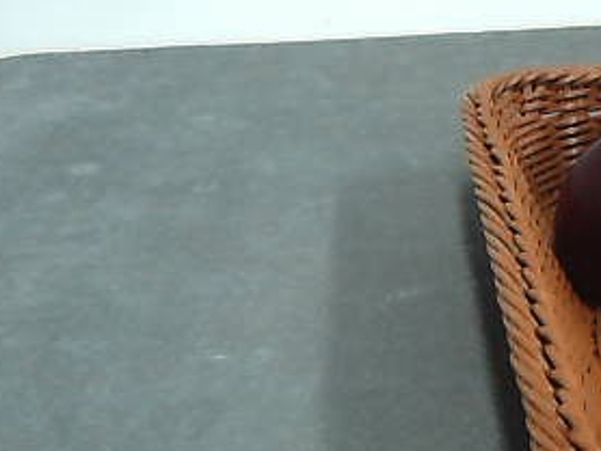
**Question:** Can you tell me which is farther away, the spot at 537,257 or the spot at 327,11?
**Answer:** The spot at 327,11, I'd say.

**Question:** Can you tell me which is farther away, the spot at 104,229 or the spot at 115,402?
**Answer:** The spot at 104,229, I'd say.

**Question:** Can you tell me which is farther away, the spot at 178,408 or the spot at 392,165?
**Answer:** The spot at 392,165, I'd say.

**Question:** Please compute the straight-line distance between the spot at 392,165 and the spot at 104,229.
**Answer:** roughly 15.1 cm

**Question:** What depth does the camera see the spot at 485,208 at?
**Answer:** About 33.7 cm.

